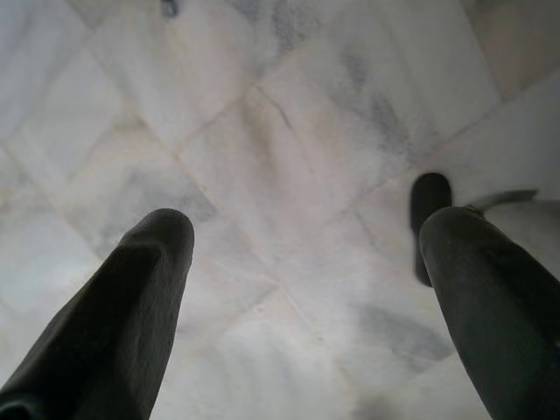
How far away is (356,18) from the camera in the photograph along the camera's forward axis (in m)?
0.537

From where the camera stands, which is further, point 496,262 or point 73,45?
point 73,45

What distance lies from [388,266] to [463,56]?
1.112 feet

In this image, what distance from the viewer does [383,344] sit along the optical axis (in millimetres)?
585

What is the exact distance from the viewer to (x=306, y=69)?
55.4cm

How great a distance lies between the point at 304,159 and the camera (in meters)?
0.572

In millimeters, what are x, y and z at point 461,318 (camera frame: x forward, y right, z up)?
(80, 41, -25)

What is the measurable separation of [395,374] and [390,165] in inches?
13.58

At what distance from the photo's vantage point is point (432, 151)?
0.547 m

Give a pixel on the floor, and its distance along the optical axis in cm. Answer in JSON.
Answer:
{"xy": [289, 174], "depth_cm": 57.7}

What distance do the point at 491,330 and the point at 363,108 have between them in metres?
0.523

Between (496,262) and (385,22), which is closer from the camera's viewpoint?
(496,262)

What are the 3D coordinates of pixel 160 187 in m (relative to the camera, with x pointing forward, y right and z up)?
(0.597, -0.204, 0.036)

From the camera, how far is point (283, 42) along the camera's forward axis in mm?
552

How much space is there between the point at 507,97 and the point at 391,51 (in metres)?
0.184

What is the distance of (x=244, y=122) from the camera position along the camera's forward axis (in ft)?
1.882

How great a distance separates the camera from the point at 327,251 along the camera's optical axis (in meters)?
0.583
